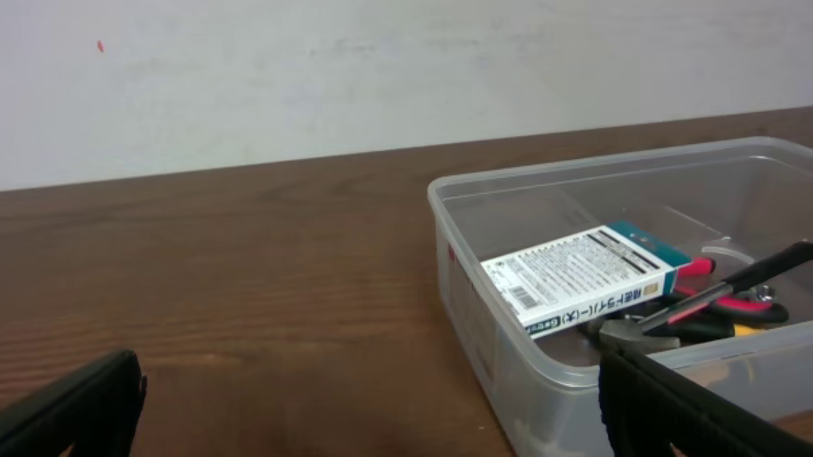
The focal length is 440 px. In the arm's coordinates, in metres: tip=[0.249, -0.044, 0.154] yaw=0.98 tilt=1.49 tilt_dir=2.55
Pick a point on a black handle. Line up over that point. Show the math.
Black handle: at (781, 262)
Going straight down, the gripper lands: below the image
Error right in the image ≈ 0.277 m
Error up in the image ≈ 0.182 m
Image right, in the arm's axes = (cos(yaw), sin(yaw)) = (cos(0.98), sin(0.98)) = (0.557, 0.830)
Image up, in the arm's axes = (-sin(yaw), cos(yaw)) = (-0.830, 0.557)
Move = error right × image right + error up × image up = 0.277 × (0.557, 0.830) + 0.182 × (-0.830, 0.557) = (0.003, 0.331) m
Goal = tip + move = (0.249, -0.044) + (0.003, 0.331) = (0.252, 0.287) m
Distance to move = √(0.003² + 0.331²) = 0.331 m
Lined up already (within 0.02 m)? 0.331 ≥ 0.02, so no
